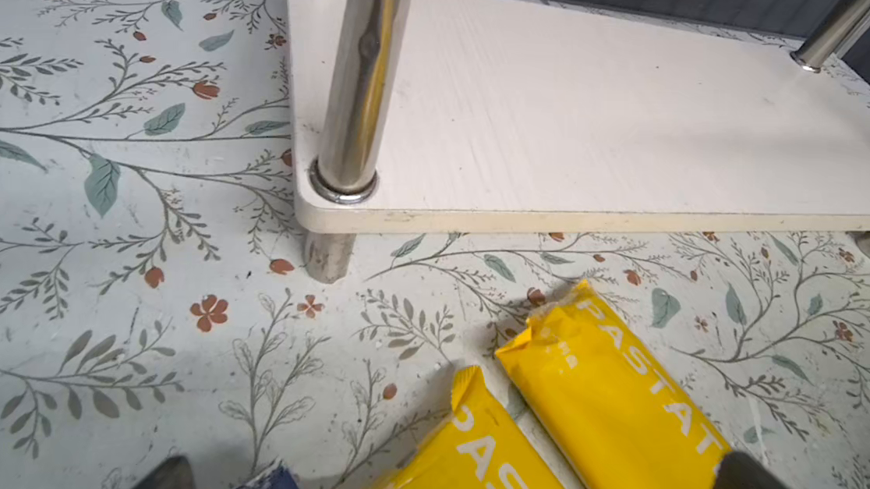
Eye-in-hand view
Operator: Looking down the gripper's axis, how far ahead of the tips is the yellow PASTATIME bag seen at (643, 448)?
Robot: It's 3.9 inches.
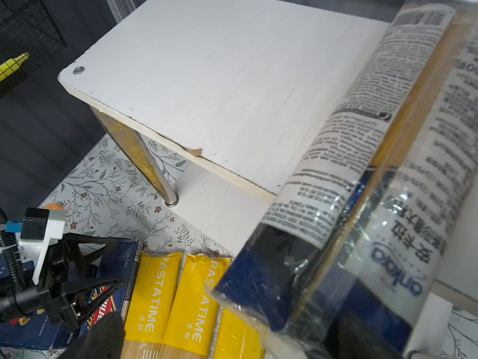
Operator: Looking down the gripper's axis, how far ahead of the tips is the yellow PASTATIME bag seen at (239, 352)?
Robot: It's 6.9 inches.
